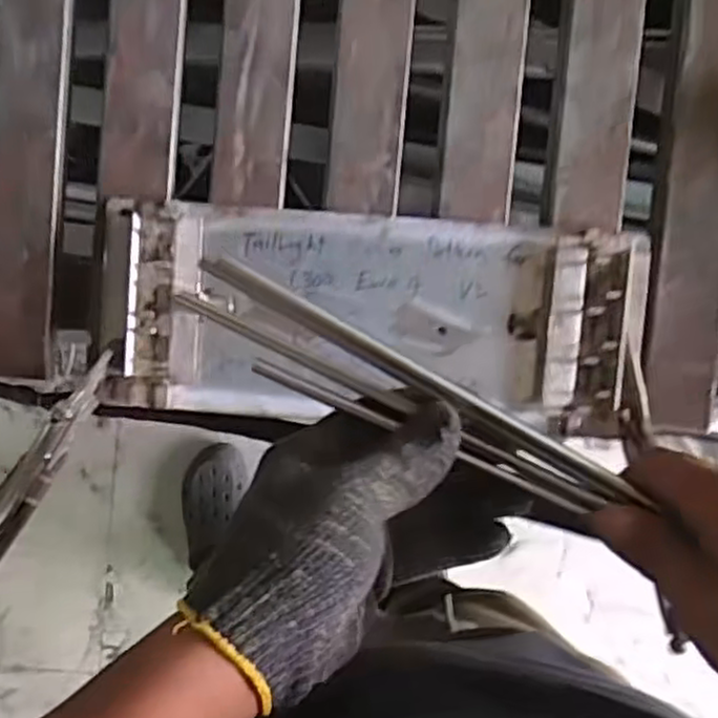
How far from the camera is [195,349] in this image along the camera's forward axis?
523 millimetres

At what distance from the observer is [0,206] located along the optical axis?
0.518 m

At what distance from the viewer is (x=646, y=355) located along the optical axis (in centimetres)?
55.2

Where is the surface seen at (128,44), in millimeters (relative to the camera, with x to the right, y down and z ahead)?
(-150, -202, 524)

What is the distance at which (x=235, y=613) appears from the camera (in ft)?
1.023

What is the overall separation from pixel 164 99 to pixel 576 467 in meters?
0.359

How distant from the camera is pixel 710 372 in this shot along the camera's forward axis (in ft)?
1.834

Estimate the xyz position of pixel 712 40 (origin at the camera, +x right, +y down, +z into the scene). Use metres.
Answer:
(0.229, -0.206, 0.559)

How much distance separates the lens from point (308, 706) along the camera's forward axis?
361mm

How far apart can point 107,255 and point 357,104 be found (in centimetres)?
19.2

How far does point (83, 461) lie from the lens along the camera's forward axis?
1.353 meters

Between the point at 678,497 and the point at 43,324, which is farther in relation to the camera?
the point at 43,324

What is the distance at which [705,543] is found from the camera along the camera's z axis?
338mm

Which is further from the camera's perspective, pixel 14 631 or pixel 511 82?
pixel 14 631

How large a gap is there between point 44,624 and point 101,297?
106.9cm

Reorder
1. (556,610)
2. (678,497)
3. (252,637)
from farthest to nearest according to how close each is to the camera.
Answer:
(556,610), (678,497), (252,637)

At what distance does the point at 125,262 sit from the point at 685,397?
0.390 meters

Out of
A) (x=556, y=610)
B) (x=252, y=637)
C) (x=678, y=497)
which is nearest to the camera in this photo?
(x=252, y=637)

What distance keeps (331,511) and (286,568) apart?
3.0cm

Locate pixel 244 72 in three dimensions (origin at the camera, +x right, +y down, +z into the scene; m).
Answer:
(-0.077, -0.186, 0.536)

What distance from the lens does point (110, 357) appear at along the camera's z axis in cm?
51.1

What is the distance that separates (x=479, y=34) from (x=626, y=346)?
0.226 meters

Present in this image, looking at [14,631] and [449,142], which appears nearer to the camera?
[449,142]
